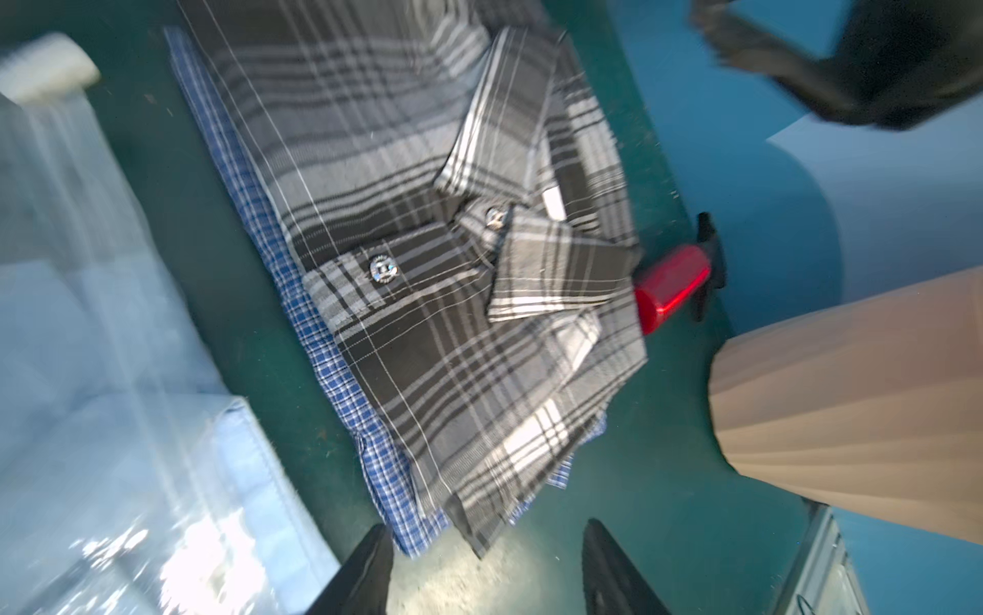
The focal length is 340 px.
The vertical direction in the image that takes the gripper toward the grey plaid shirt @ (425, 240) is up.
Direction to move the gripper sideways, away from the blue checked garment @ (319, 341): right.
Best lateral move for the gripper to clear the grey plaid shirt @ (425, 240): right.
